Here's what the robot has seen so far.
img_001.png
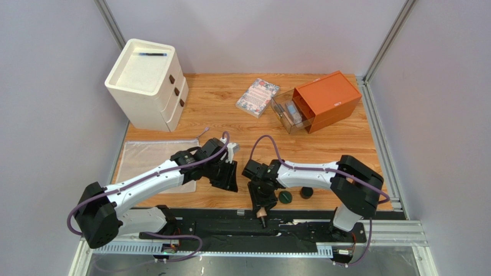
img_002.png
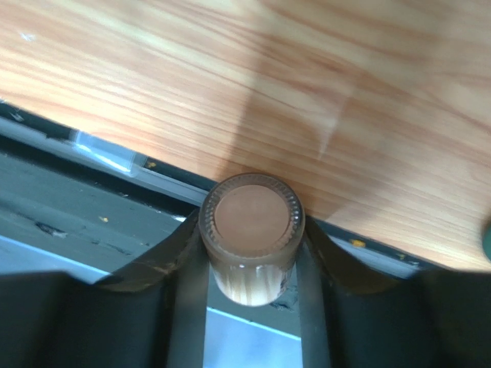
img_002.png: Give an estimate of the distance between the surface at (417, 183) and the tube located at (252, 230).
0.058 meters.
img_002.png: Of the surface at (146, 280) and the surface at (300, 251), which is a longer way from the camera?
The surface at (300, 251).
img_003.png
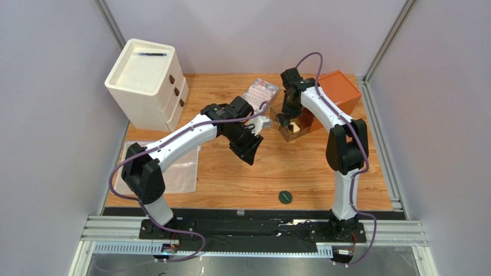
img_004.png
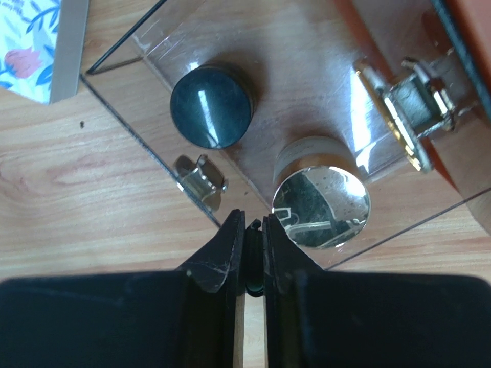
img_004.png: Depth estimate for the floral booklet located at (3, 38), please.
0.187 meters.
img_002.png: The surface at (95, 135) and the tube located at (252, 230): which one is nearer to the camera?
The tube located at (252, 230).
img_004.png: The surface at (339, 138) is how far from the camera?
0.220 meters.
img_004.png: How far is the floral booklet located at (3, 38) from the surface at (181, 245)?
0.178 meters.
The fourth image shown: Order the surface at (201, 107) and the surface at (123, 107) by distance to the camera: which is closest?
The surface at (201, 107).
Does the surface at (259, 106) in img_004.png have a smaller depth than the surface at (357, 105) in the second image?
No.
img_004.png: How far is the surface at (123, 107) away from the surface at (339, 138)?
0.147 meters.
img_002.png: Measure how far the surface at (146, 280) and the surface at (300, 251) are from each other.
0.060 meters.
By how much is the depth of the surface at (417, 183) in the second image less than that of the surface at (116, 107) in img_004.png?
0.117 meters.
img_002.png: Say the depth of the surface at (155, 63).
0.100 meters.
